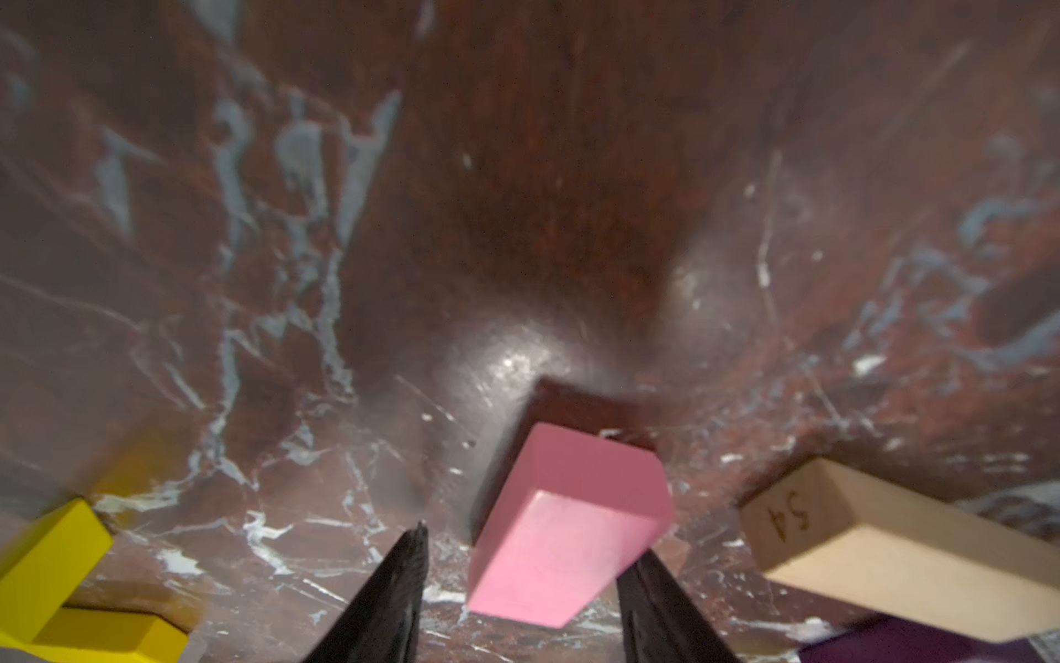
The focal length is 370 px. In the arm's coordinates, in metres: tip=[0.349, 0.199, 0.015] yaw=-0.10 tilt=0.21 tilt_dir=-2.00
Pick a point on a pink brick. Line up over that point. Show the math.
Pink brick: at (573, 516)
Where the gripper would land: (525, 508)
Gap right in the picture ≈ 0.010 m
Gap up in the picture ≈ 0.029 m (measured parallel to the ground, though from here the point appears below the landing spot)
Picture right, in the arm's axes = (cos(yaw), sin(yaw)) = (cos(-0.10), sin(-0.10)) = (0.995, -0.100)
Picture up, in the arm's axes = (-sin(yaw), cos(yaw)) = (0.100, 0.995)
Move = gap right × picture right + gap up × picture up = 0.010 × (0.995, -0.100) + 0.029 × (0.100, 0.995) = (0.013, 0.028) m
Goal = tip + move = (0.349, 0.199) + (0.013, 0.028) = (0.362, 0.227) m
Distance to move = √(0.013² + 0.028²) = 0.031 m
Lined up before moving (within 0.02 m)? 0.031 ≥ 0.02, so no
